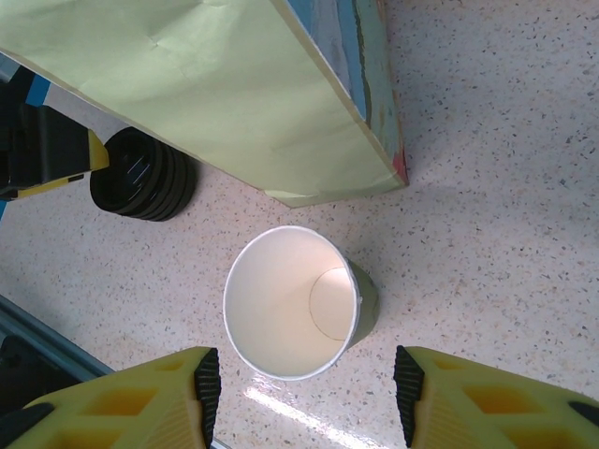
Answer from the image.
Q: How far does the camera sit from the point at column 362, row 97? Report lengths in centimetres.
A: 19.7 cm
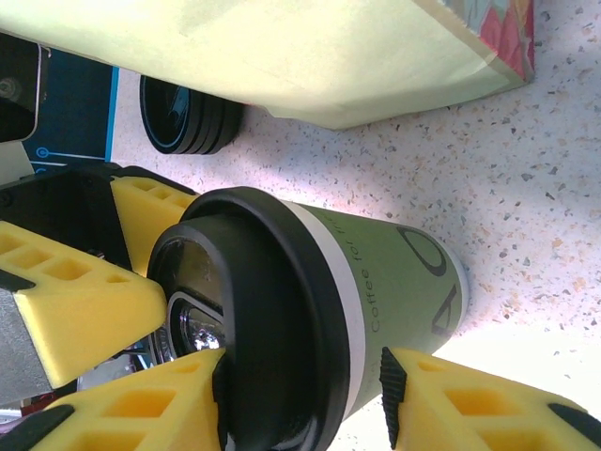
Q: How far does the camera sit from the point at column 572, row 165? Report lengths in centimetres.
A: 14.3 cm
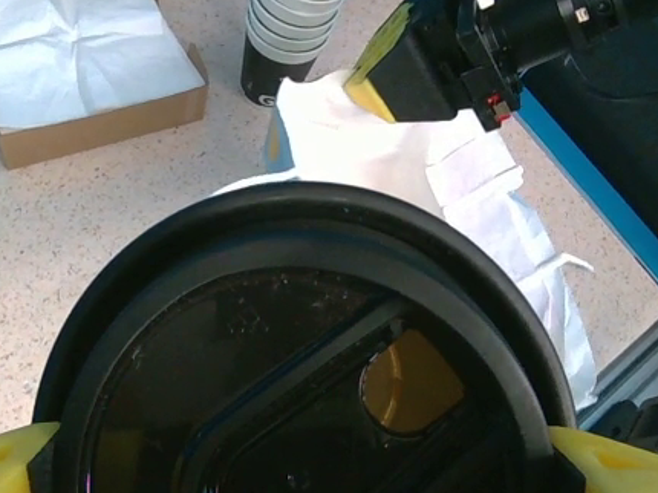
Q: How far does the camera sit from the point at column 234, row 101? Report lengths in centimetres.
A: 66.4 cm
